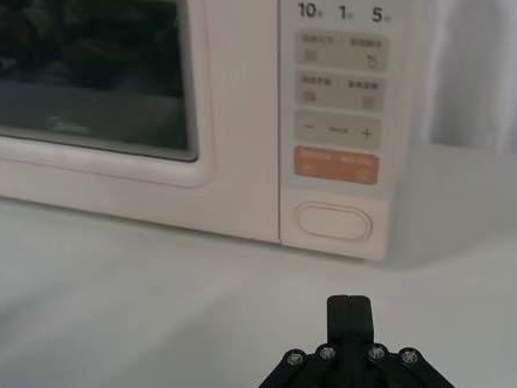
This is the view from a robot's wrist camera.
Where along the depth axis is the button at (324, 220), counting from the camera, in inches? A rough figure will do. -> approximately 13 in
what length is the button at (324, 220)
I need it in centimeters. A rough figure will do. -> approximately 6 cm
